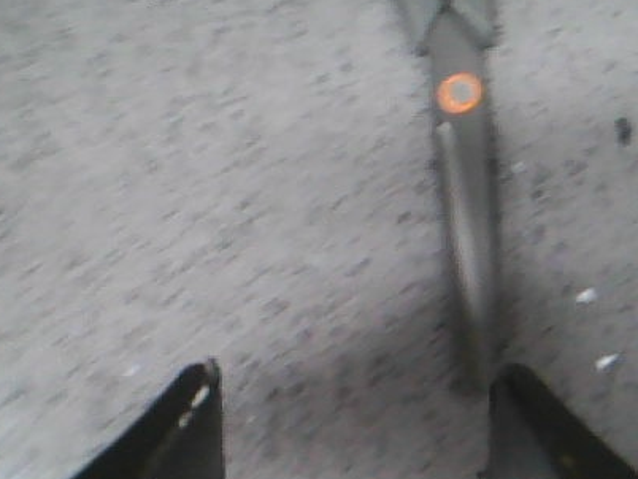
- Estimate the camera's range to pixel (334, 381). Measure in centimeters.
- I'd estimate 20.7 centimeters.
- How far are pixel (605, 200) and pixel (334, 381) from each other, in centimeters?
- About 9.2 centimeters.
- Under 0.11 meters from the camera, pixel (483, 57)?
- No
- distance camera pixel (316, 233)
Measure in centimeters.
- The camera is 21.6 centimeters from pixel (316, 233).
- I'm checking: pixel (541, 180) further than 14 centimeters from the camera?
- Yes
